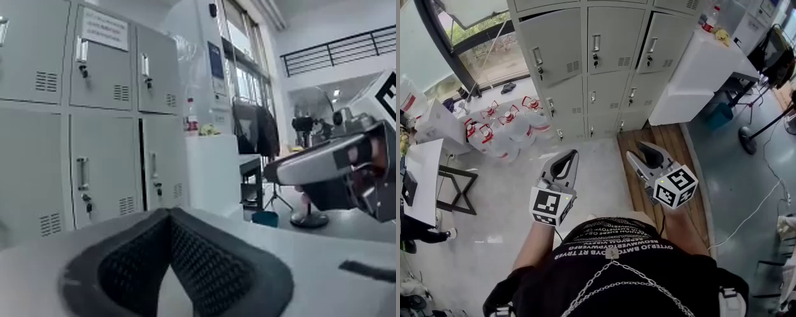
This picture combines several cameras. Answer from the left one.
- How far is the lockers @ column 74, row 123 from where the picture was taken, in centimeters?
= 55.1
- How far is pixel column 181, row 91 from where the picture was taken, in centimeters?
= 109.1
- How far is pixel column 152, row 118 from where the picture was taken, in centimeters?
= 80.9
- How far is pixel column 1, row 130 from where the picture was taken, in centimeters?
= 34.0
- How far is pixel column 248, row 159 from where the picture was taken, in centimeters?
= 183.1
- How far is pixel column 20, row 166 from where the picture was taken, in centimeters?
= 39.7
